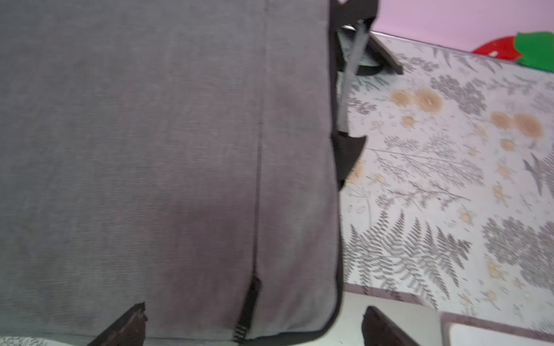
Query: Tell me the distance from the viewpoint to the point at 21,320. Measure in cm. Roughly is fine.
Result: Approximately 11 cm.
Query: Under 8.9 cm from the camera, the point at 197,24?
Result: No
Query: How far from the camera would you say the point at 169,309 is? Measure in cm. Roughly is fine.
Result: Somewhere near 12 cm.
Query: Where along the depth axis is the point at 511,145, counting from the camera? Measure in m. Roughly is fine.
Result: Roughly 0.32 m from the viewpoint.
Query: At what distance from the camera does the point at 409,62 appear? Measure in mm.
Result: The camera is 365 mm from the point at 409,62.
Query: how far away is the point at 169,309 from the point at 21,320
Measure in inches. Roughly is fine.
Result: Looks like 3 in.
